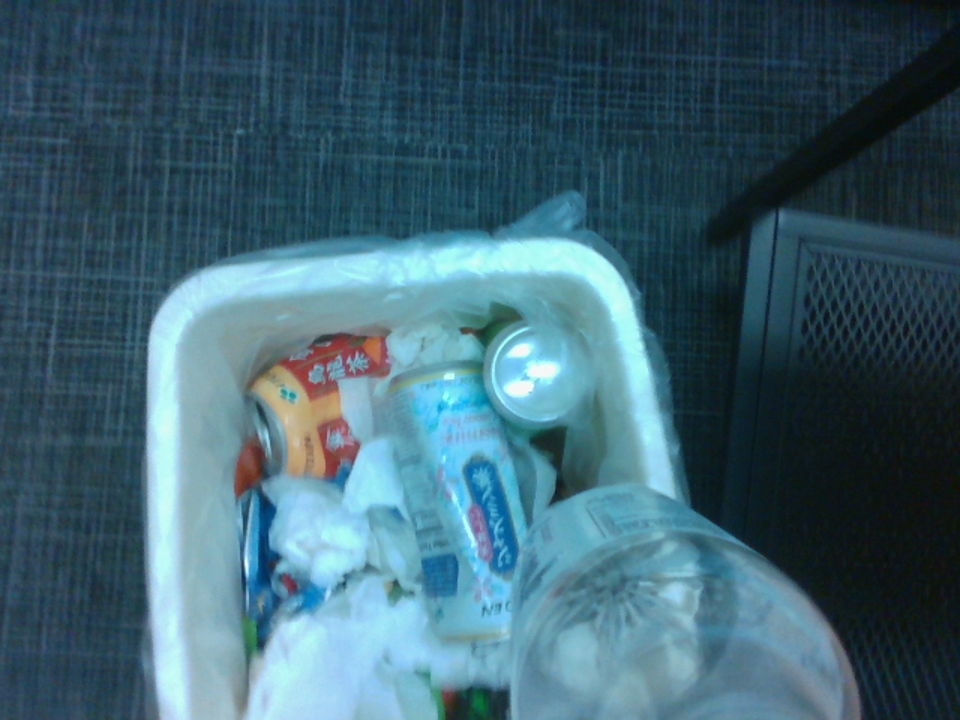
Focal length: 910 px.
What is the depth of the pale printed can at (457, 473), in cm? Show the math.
Actual size ~ 14.5 cm
Endpoints: (436, 367), (492, 639)
Size in the image = sqrt((492 - 436)**2 + (639 - 367)**2) = 278 px
Depth = focal length * actual size / size in the image = 910 * 14.5 / 278 = 47.5 cm
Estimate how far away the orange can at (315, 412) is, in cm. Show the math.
Actual size ~ 7.9 cm
Endpoints: (312, 475), (320, 338)
Size in the image = sqrt((320 - 312)**2 + (475 - 338)**2) = 137 px
Depth = focal length * actual size / size in the image = 910 * 7.9 / 137 = 52.5 cm
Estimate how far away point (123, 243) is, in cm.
81.6
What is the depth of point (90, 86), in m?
0.82
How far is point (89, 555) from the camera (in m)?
0.80
